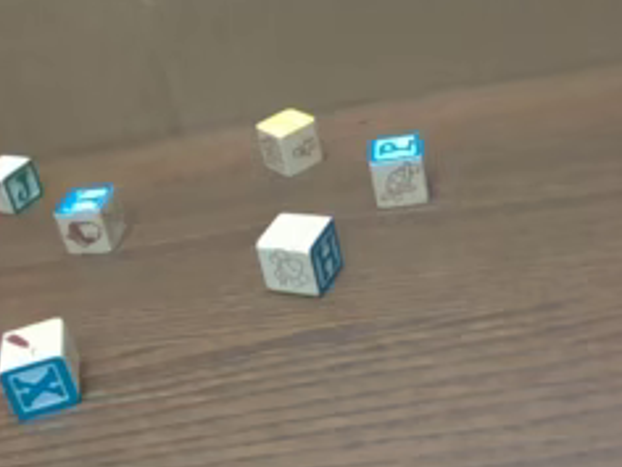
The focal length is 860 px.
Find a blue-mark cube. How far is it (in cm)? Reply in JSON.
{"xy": [35, 349], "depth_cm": 39.6}
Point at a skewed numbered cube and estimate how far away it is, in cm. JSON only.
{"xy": [299, 251], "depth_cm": 42.2}
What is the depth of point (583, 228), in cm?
43.2
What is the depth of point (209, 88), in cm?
64.2
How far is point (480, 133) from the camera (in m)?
0.55
